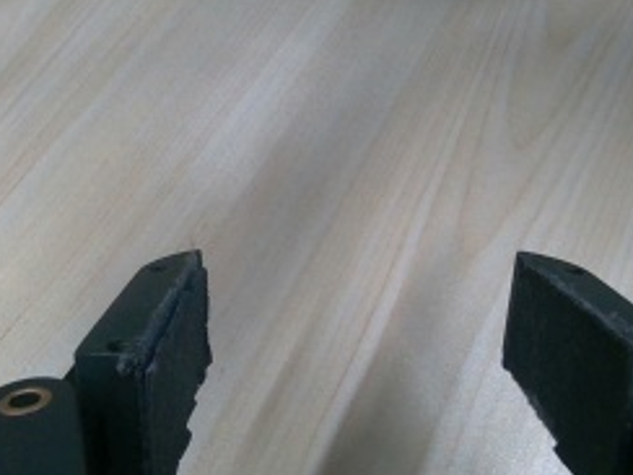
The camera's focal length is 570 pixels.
Between point (x=566, y=279) and point (x=522, y=198), the one more in the foreground is point (x=566, y=279).
Measured from the camera, point (x=175, y=94) is 6.8 inches away.
The straight-line distance between point (x=566, y=279) and point (x=522, y=198) is 2.9 inches.
The range from the camera to point (x=118, y=185) is 6.2 inches.
The distance from the camera to point (x=481, y=133) is 6.6 inches.
The depth of point (x=468, y=157) is 6.4 inches.
The depth of point (x=245, y=115) is 6.6 inches.
